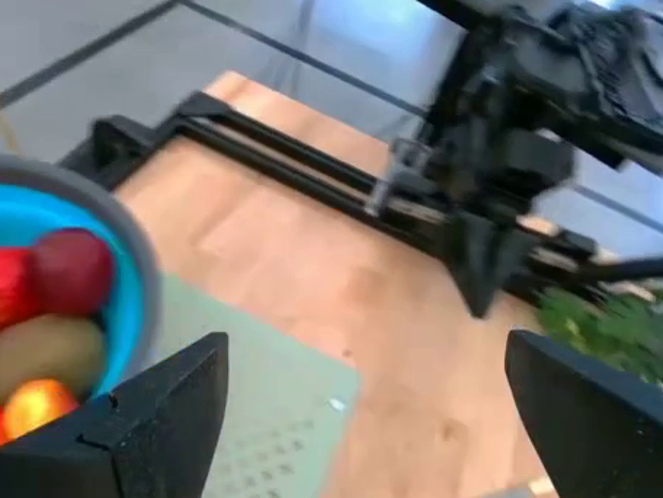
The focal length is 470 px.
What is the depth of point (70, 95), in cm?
189.7
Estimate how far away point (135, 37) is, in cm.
224.4
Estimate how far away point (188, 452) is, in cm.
8.2
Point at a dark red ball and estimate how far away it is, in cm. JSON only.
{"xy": [71, 270], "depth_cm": 24.2}
